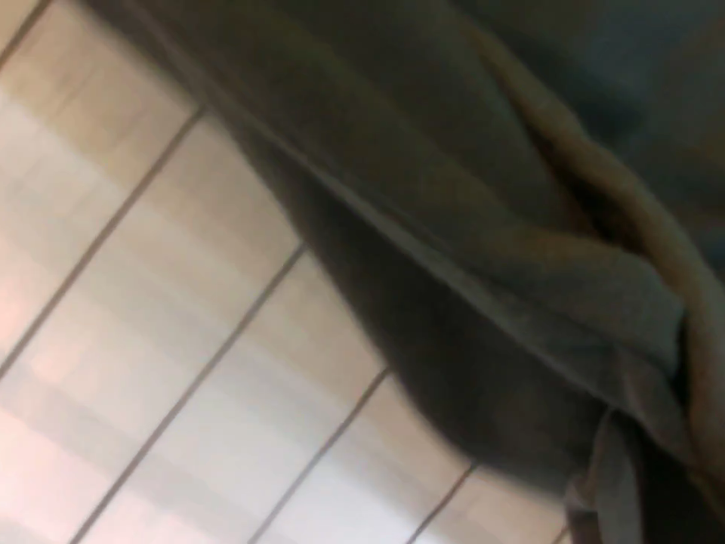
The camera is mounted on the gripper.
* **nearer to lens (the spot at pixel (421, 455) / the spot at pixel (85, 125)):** spot at pixel (85, 125)
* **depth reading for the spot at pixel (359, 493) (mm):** 237
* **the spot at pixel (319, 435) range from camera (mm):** 231
